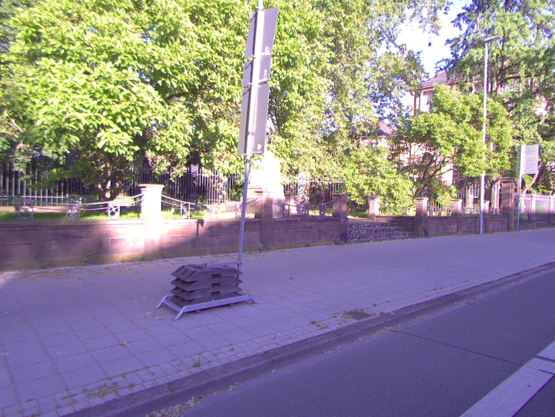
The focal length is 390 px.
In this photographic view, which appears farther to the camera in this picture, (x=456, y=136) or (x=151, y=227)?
(x=456, y=136)

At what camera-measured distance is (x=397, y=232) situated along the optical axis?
14359 mm

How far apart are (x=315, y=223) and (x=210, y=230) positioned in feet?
11.2

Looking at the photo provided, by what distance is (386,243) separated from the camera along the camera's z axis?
12.0 m

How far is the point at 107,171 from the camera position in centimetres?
1157

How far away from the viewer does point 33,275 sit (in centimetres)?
607

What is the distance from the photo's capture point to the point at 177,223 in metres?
8.30

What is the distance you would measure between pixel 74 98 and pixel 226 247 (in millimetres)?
4554

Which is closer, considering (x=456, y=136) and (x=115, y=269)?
(x=115, y=269)

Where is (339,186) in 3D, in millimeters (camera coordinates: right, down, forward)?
(3236, -1091, 20378)

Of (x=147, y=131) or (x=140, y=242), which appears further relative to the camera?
(x=140, y=242)

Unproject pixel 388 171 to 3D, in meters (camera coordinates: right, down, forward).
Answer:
(5.47, -1.73, 19.12)

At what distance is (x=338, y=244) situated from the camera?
36.8ft

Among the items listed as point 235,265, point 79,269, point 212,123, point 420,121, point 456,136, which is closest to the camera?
point 79,269

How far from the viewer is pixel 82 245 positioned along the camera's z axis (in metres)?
7.09

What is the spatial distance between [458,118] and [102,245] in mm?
16713

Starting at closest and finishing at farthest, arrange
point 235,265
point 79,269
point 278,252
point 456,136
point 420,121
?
1. point 79,269
2. point 235,265
3. point 278,252
4. point 456,136
5. point 420,121

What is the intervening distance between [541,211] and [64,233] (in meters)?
26.7

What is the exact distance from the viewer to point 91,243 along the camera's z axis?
7.18 m

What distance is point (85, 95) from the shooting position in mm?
5852

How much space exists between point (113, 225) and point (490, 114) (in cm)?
1772

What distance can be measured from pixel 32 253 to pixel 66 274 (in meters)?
0.81

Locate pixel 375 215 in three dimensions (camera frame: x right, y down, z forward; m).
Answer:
(4.18, 0.30, 16.59)
